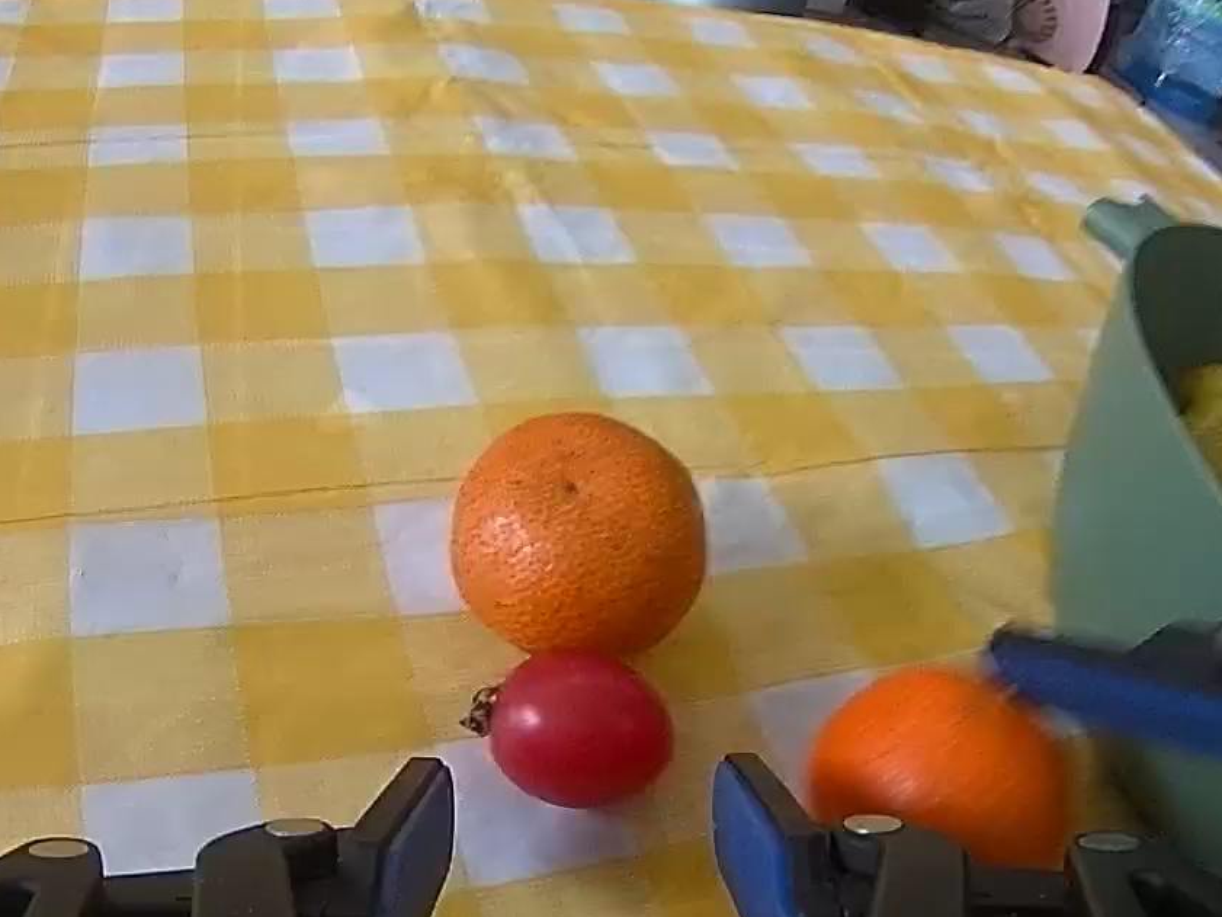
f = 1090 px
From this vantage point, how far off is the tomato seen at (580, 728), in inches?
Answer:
7 inches
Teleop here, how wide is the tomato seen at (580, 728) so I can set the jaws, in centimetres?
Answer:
3 centimetres
